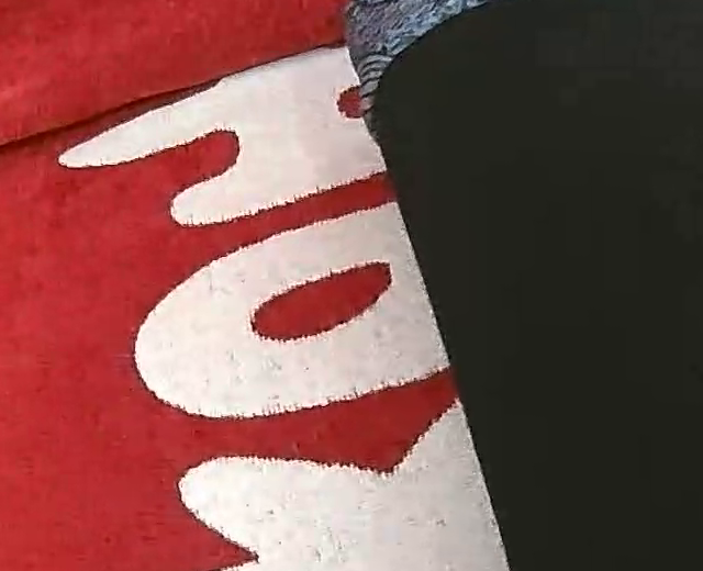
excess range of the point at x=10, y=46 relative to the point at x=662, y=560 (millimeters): 125
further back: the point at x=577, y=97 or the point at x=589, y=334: point at x=577, y=97
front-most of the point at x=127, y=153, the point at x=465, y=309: point at x=465, y=309
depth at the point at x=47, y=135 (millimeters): 270
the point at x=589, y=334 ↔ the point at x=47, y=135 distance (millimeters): 239
